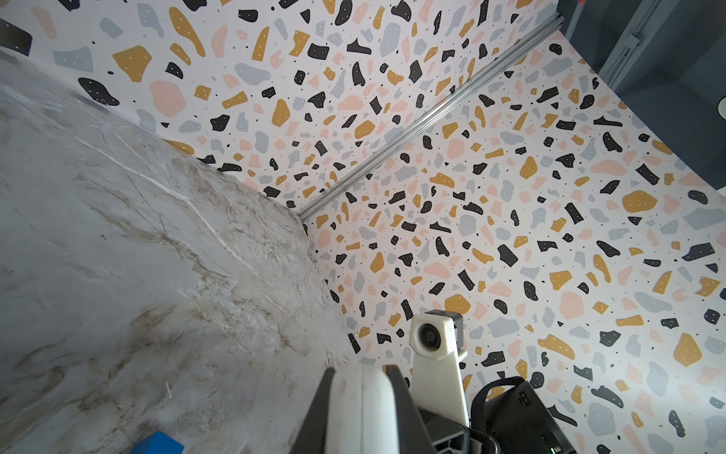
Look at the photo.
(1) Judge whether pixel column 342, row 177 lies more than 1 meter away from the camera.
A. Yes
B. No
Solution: B.
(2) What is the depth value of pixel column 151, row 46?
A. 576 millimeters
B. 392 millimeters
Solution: B.
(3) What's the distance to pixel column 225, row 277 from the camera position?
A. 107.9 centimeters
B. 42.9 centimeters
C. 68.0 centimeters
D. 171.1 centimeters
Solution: B.
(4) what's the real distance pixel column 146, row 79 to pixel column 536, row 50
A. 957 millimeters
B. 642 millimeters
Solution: A.
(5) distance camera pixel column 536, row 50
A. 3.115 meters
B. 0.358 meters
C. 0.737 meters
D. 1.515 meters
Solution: C.
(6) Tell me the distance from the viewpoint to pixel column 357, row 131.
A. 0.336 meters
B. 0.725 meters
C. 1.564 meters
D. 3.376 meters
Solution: B.
